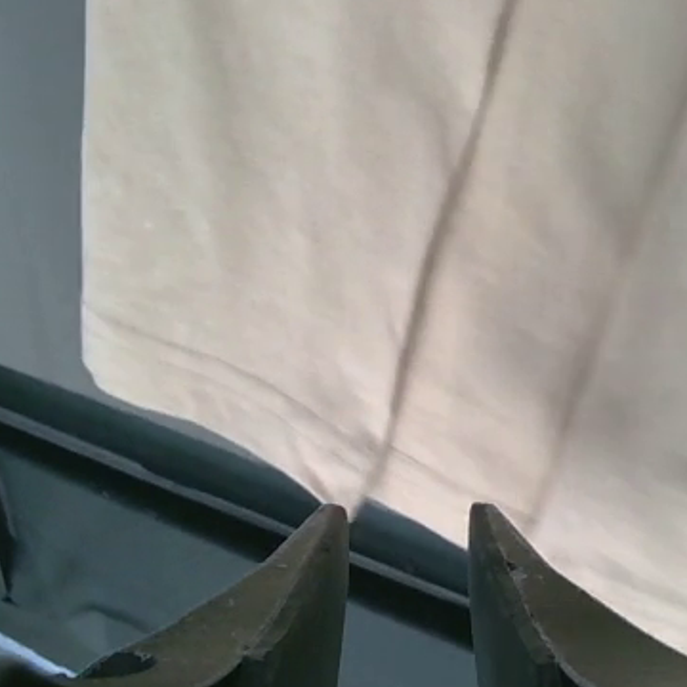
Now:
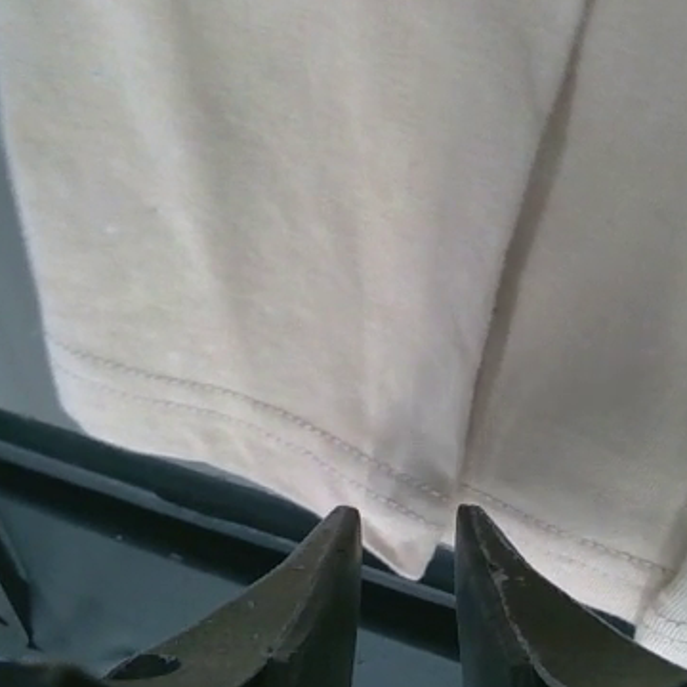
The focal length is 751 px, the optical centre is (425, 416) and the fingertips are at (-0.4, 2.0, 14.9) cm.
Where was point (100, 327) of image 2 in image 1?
[126, 299]
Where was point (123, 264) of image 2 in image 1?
[152, 252]
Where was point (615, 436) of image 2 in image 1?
[496, 407]
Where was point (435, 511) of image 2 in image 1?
[366, 463]
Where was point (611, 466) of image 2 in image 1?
[493, 431]
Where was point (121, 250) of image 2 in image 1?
[152, 241]
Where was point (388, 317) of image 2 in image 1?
[342, 309]
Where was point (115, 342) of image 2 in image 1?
[136, 312]
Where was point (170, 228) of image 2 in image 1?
[192, 227]
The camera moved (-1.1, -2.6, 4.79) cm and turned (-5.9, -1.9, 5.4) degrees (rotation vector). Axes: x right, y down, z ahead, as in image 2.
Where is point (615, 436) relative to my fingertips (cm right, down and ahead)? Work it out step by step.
Match in image 1: (496, 407)
Lens distortion: small
Without the rotation = (496, 407) rotated by (5.9, 1.9, -5.4) degrees = (517, 321)
Disparity in y = 321 - 436 = -115 px
Pixels from centre = 321 - 416 = -95 px
Depth = (focal length × move down - pixels from centre × move ahead) / disparity = (751 × (-2.6) - (-95) × 4.79) / (-115) = (-1952.6 - (-455.05)) / (-115) = -1497.55 / (-115) = 13.0 cm
Right of the camera = (x - centre x) × depth / focal length = (615 - 425) × 13.0 / 751 = 3.3 cm
Down from the camera = (y - centre y) × depth / focal length = (436 - 416) × 13.0 / 751 = 0.3 cm
From the fingertips = (right, down, depth) - fingertips = (3.3, 0.3, 13.0) - (-0.4, 2.0, 14.9) = (3.7, -1.7, -1.9) cm
Would the fingertips close on that exact spot? no
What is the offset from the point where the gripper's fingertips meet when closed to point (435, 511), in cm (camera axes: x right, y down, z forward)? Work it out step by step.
Match in image 1: (366, 463)
Lens distortion: small
Without the rotation = (366, 463) rotated by (5.9, 1.9, -5.4) degrees = (392, 390)
Disparity in y = 390 - 511 = -121 px
Pixels from centre = 390 - 416 = -26 px
Depth = (focal length × move down - pixels from centre × move ahead) / disparity = (751 × (-2.6) - (-26) × 4.79) / (-121) = (-1952.6 - (-124.54)) / (-121) = -1828.06 / (-121) = 15.1 cm
Right of the camera = (x - centre x) × depth / focal length = (435 - 425) × 15.1 / 751 = 0.2 cm
Down from the camera = (y - centre y) × depth / focal length = (511 - 416) × 15.1 / 751 = 1.9 cm
From the fingertips = (right, down, depth) - fingertips = (0.2, 1.9, 15.1) - (-0.4, 2.0, 14.9) = (0.6, -0.1, 0.2) cm
Would the fingertips close on that exact spot? yes
